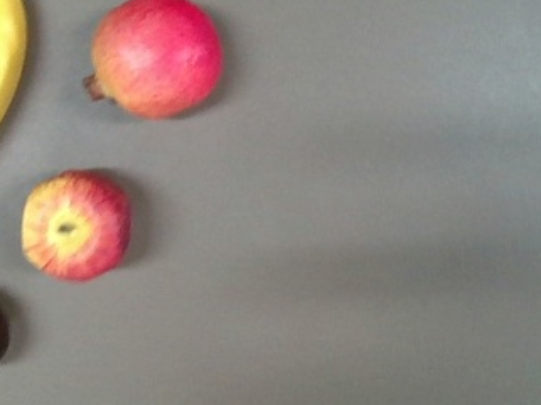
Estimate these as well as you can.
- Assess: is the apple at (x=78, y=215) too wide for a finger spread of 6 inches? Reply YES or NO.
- NO.
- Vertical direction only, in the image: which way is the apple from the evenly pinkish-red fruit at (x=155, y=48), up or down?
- Down.
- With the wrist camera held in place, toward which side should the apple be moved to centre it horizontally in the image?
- Right.
